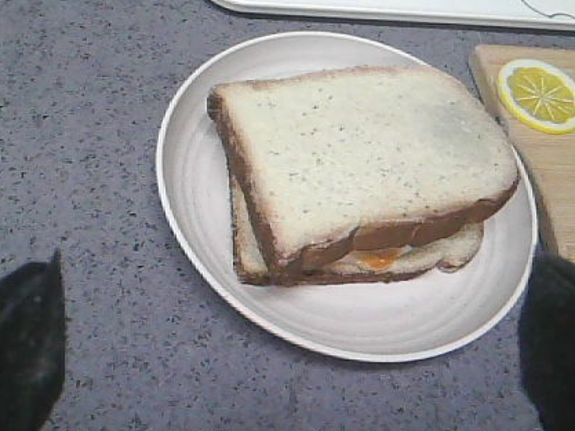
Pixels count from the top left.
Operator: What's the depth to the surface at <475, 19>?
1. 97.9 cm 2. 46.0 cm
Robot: 2.
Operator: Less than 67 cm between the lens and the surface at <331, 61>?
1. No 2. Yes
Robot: 2.
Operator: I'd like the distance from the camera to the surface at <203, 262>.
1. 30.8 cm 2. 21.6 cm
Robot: 1.
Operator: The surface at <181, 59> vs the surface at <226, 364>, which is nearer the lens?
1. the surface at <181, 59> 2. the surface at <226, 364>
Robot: 2.
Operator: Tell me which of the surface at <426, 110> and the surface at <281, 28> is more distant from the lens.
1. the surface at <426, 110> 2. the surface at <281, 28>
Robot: 2.
